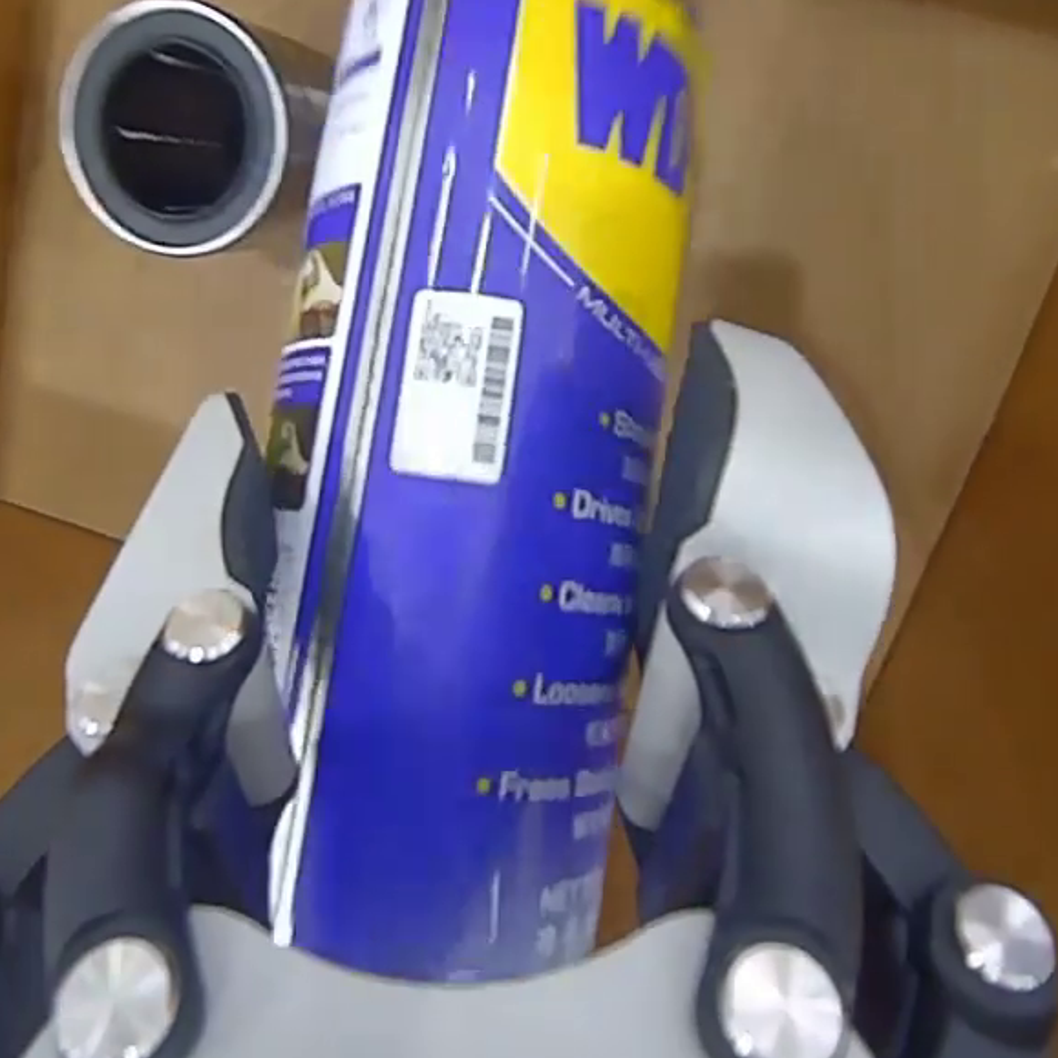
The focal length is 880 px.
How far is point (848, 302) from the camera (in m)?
0.217
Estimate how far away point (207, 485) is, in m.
0.107
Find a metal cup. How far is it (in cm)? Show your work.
Position in the image: (178, 117)
Edge pixels: (144, 252), (202, 4)
Span in pixels = √((202 - 144)² + (252 - 4)²) = 255 px
Actual span ≈ 5.1 cm
Distance from the camera = focal length · actual span / span in pixels = 880 · 5.1 / 255 = 17.6 cm
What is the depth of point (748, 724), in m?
0.075
